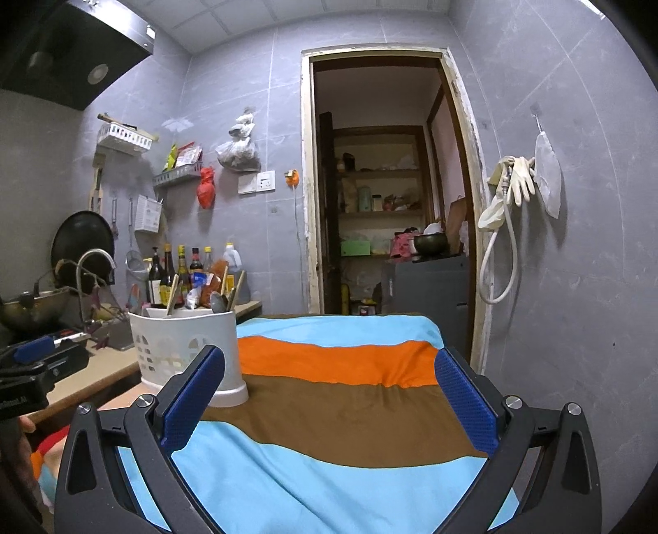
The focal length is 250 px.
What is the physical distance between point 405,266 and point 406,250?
576 millimetres

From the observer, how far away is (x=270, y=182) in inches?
38.81

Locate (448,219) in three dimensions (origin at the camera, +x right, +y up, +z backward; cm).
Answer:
(83.6, 37.4, -156.0)

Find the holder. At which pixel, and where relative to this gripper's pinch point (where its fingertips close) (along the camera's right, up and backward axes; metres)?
(189, 349), offset (-0.176, -0.060, -0.151)

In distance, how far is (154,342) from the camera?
279mm

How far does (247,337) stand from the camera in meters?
0.537

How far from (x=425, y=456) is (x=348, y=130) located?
2415 mm

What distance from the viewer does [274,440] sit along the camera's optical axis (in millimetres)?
215

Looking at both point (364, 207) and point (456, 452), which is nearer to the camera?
point (456, 452)

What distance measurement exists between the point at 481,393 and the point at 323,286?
3.277 ft

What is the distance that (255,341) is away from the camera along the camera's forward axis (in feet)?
1.689

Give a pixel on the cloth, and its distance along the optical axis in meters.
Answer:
[337, 410], 0.278 meters

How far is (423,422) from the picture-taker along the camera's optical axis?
0.239 m

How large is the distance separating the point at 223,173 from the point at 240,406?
3.384 feet

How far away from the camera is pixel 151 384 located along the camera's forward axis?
0.936ft

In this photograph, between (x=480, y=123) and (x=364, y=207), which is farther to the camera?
(x=364, y=207)

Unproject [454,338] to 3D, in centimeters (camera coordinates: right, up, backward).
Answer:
(73.1, -36.4, -128.2)

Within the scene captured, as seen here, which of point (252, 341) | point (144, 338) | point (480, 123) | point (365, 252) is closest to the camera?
point (144, 338)

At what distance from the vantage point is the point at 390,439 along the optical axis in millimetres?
217
